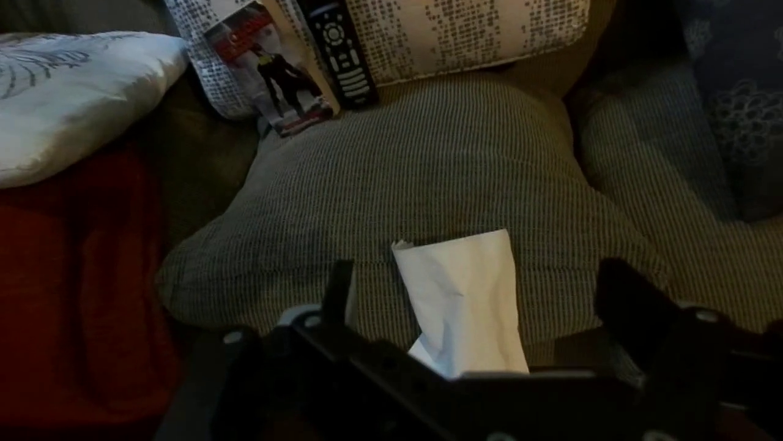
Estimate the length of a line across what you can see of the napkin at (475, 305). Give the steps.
Real span ≈ 10.8 cm
Edge pixels: (414, 313), (516, 300)
Span in pixels = sqrt((516 - 414)^2 + (313 - 300)^2) = 103 px
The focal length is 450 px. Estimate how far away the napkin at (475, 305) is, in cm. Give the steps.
Distance = focal length * real span / span in pixels = 450 * 10.8 / 103 = 47.2 cm
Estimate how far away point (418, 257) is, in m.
0.437
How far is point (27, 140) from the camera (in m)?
0.492
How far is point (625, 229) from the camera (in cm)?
45.4
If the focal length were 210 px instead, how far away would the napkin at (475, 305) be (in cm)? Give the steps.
Distance = focal length * real span / span in pixels = 210 * 10.8 / 103 = 22.0 cm
